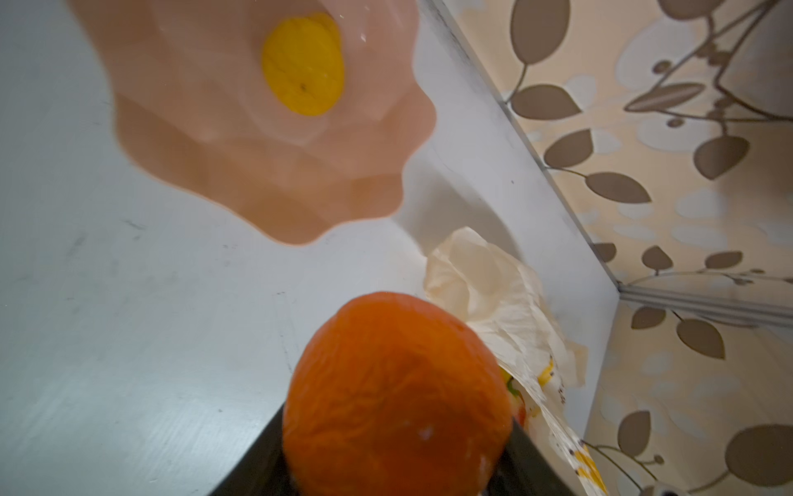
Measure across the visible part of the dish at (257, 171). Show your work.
True size ≈ 23.4 cm
Edges: (115, 122), (435, 122)
Apparent size = 435 - 115 = 320 px
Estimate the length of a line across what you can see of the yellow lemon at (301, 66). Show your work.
True size ≈ 6.4 cm
Edges: (262, 72), (342, 60)
Apparent size = √((342 - 262)² + (72 - 60)²) = 81 px
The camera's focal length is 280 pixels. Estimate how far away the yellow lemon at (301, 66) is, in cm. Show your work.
Distance from the camera = focal length × true size / apparent size = 280 × 6.4 / 81 = 22.1 cm
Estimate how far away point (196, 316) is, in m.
0.230
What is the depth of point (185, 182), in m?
0.176
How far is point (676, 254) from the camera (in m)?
0.589
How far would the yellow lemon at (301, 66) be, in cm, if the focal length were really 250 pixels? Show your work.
Distance from the camera = focal length × true size / apparent size = 250 × 6.4 / 81 = 19.8 cm
